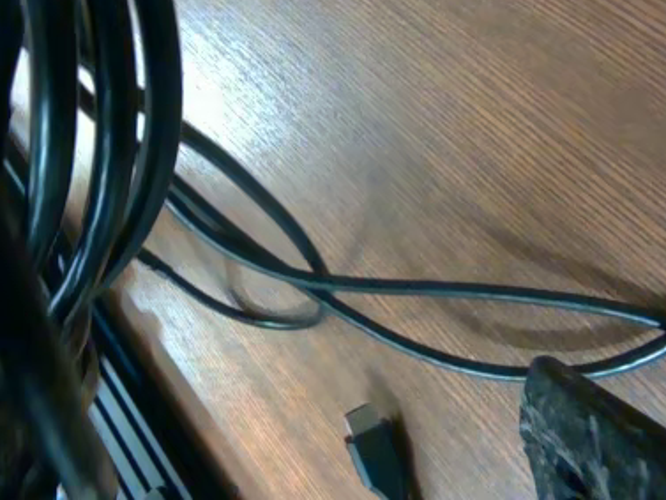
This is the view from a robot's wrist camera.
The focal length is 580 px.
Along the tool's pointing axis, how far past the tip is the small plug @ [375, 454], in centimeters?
10.2 cm from the fingertips.
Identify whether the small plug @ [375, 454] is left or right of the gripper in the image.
The answer is right.
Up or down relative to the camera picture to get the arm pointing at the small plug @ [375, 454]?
Down.
